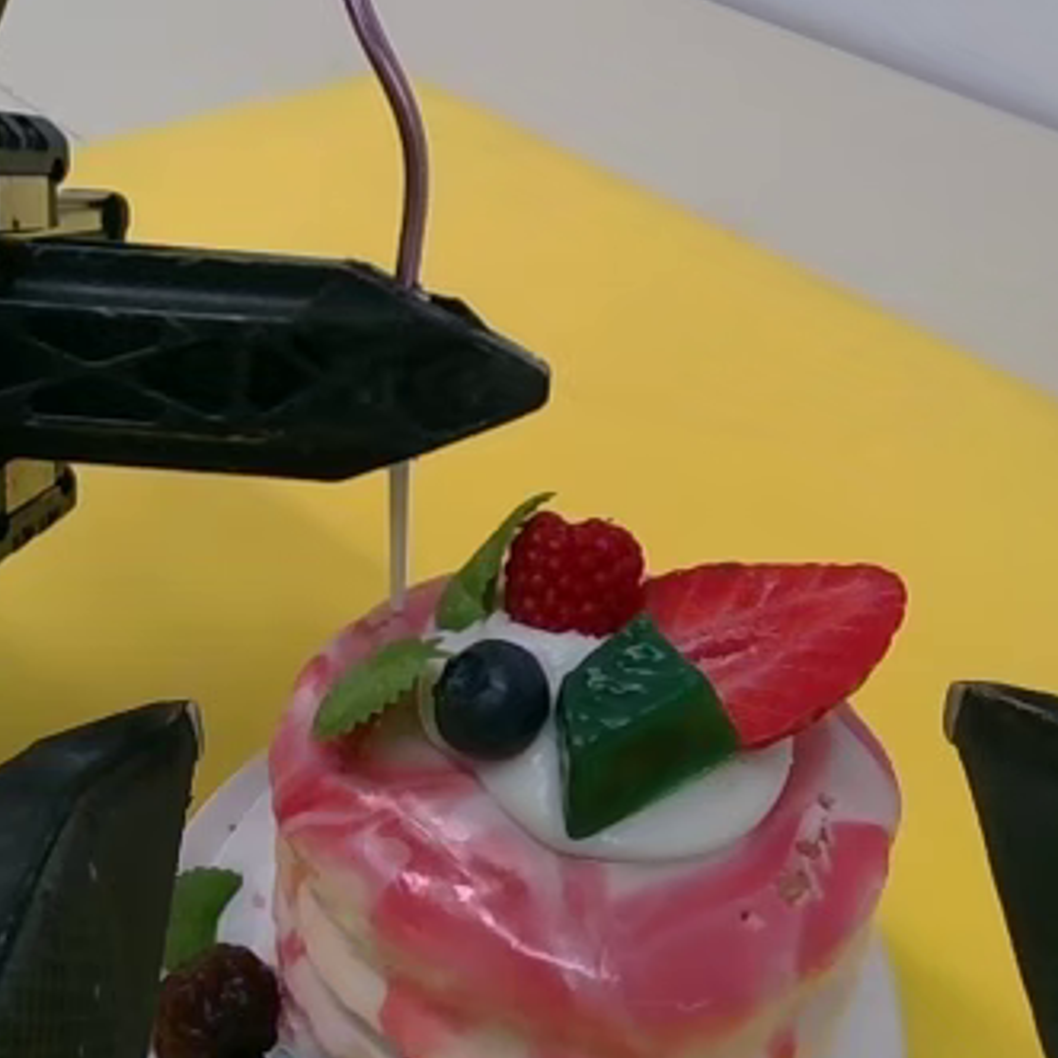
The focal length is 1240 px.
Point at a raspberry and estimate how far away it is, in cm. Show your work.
Pixel: (576, 573)
Opposite edges: (506, 565), (642, 585)
Size in pixels = sqrt((642 - 506)**2 + (585 - 565)**2) = 137 px
Real size ~ 1.8 cm
Distance from the camera = focal length * real size / size in pixels = 1240 * 1.8 / 137 = 16.3 cm
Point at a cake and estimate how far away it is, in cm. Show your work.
Pixel: (589, 800)
Opposite edges: (275, 810), (867, 930)
Size in pixels = sqrt((867 - 275)**2 + (930 - 810)**2) = 604 px
Real size ~ 7.7 cm
Distance from the camera = focal length * real size / size in pixels = 1240 * 7.7 / 604 = 15.8 cm
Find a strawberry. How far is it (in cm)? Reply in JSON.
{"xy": [787, 637], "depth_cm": 15.5}
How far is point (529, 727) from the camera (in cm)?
15.0
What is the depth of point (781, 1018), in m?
0.15
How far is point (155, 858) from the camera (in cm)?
9.2
